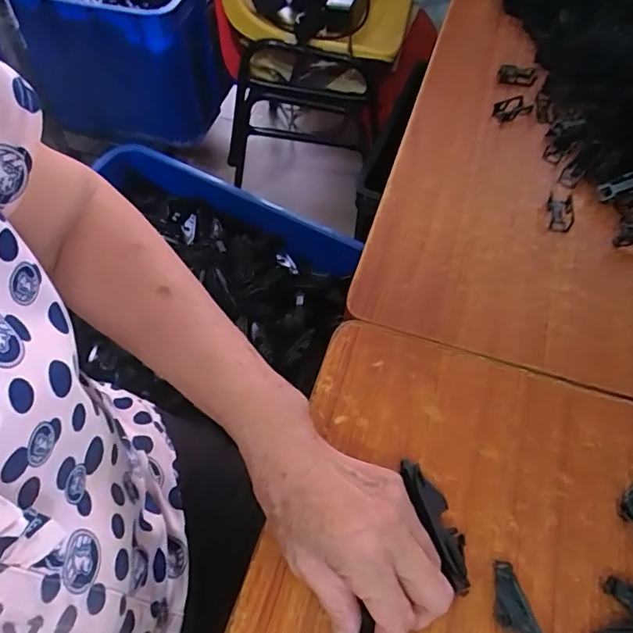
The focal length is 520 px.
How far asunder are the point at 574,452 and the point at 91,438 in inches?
12.45

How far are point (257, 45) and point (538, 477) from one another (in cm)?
90.8

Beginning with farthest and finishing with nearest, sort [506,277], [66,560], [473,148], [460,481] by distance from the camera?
[473,148], [506,277], [460,481], [66,560]

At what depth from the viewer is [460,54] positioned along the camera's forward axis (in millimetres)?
628

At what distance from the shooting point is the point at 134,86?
3.565 ft

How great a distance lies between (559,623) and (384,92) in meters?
1.148

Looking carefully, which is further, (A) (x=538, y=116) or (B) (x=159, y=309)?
(A) (x=538, y=116)

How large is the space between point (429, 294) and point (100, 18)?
925 millimetres

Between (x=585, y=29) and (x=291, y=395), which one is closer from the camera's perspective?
(x=291, y=395)

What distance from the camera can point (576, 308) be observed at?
0.431m

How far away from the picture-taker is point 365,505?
287mm

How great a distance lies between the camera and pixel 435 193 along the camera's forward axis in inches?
19.65

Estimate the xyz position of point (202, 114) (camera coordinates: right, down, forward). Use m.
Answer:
(-0.264, -0.465, 1.193)

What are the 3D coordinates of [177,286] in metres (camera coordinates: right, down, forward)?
(-0.089, -0.019, 0.331)

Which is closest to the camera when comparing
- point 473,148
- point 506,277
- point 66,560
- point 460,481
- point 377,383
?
point 66,560

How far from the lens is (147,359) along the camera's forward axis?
343mm

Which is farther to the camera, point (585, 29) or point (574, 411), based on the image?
point (585, 29)

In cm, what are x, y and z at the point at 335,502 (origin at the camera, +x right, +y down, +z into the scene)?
(1.1, 10.2, 28.6)

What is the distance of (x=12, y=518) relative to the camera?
0.698 feet

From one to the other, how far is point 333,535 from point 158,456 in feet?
0.676

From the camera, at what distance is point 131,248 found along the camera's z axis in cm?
32.9

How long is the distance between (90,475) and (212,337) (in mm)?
103

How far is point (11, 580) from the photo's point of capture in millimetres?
221
